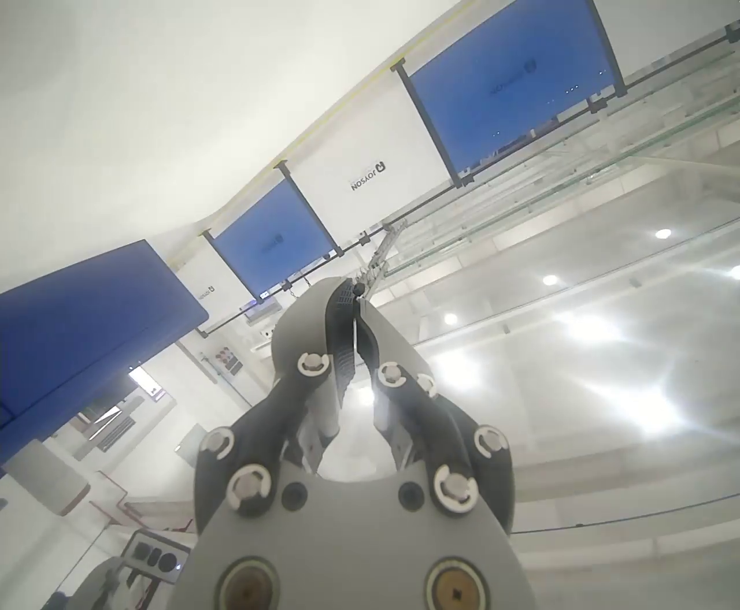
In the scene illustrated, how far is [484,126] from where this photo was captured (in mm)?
2372

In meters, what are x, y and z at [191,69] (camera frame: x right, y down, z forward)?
(-0.117, -0.164, 0.180)

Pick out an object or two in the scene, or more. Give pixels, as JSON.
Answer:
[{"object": "zip tie", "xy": [360, 288]}]

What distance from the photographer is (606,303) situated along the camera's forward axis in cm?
376.1

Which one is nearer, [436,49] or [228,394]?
[436,49]

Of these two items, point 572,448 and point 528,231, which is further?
point 528,231

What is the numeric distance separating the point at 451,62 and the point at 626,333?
3.988m

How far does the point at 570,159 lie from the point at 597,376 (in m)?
3.431

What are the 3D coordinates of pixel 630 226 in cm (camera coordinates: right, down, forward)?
(420.9, -122.2, 403.0)

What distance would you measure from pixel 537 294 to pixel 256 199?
448.2 centimetres

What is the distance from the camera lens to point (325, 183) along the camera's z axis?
2.942 m

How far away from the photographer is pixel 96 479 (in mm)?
5040

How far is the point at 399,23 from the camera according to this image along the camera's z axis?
281mm

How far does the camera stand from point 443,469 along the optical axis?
0.063 m

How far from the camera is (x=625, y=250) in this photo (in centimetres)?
397.4

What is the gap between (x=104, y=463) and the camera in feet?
16.252

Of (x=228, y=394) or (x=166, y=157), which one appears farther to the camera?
(x=228, y=394)

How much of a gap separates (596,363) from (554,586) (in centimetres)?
297.2
